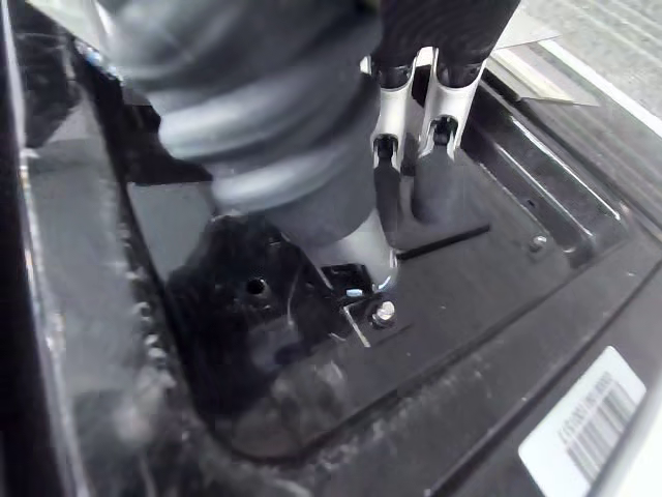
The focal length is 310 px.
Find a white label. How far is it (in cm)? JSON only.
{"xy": [584, 430], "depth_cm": 8.3}
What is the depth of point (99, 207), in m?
0.050
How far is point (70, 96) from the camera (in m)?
0.058
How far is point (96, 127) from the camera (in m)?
0.057
